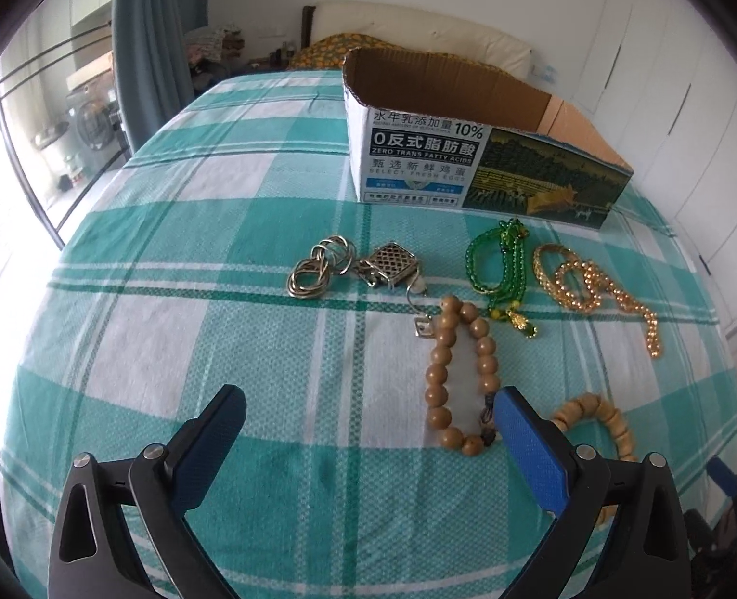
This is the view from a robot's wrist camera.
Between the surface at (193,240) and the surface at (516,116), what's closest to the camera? the surface at (193,240)
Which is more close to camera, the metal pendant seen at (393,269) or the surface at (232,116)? the metal pendant seen at (393,269)
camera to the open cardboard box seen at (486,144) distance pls about 7.1 in
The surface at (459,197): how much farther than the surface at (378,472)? about 4.1 in
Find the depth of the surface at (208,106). about 13.9 in
